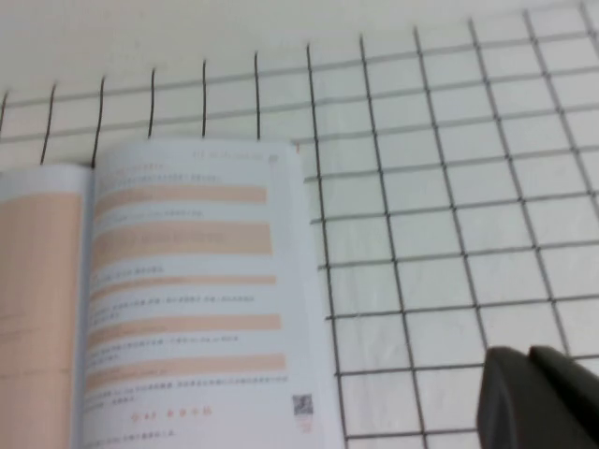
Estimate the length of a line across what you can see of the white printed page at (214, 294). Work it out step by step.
Actual size ≈ 16.7 cm
Edges: (90, 294), (317, 294)
Apparent size = 317 - 90 = 227 px
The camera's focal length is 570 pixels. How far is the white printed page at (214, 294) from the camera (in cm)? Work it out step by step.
Depth = focal length × actual size / apparent size = 570 × 16.7 / 227 = 41.9 cm
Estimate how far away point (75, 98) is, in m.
0.53
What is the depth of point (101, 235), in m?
0.44
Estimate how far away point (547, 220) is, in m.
0.42
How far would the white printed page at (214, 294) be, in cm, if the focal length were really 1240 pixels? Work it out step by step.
Depth = focal length × actual size / apparent size = 1240 × 16.7 / 227 = 91.2 cm
